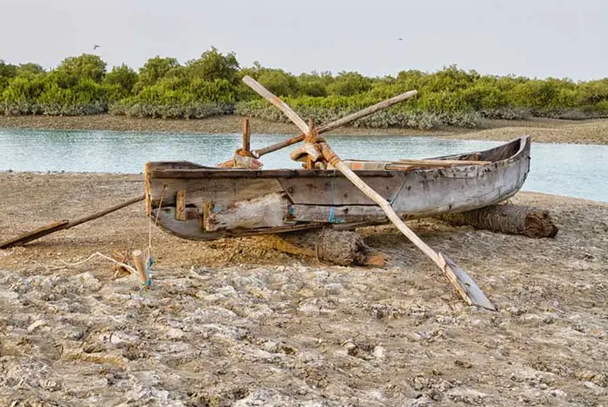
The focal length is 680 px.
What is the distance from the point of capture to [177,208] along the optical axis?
5508 millimetres

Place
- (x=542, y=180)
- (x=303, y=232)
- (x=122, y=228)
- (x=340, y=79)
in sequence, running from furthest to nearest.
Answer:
(x=340, y=79), (x=542, y=180), (x=122, y=228), (x=303, y=232)

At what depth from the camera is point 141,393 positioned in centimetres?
318

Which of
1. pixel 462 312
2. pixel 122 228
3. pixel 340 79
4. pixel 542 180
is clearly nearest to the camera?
pixel 462 312

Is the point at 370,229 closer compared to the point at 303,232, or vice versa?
the point at 303,232

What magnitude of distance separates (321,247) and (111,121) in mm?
21729

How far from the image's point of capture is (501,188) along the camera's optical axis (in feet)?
26.8

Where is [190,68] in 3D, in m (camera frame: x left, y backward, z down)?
(5.91, -35.24, -6.97)

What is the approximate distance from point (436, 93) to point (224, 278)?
27213mm

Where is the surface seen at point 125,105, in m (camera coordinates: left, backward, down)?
(7.27, -27.65, -3.98)

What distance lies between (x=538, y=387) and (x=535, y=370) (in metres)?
0.24

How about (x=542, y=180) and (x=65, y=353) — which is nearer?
(x=65, y=353)

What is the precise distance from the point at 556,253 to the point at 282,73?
3152 centimetres

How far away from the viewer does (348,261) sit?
604 centimetres

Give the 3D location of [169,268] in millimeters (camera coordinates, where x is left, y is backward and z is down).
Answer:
(1118, -5645, 535)

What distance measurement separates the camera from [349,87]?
37.3 m

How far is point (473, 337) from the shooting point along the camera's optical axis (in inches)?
175

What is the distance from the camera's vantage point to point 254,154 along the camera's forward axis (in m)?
7.53

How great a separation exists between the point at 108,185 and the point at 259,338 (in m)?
7.81

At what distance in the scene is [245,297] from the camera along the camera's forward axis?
4.85 m

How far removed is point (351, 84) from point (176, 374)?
35.0 metres

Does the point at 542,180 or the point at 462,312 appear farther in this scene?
the point at 542,180

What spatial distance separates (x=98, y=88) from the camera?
1197 inches
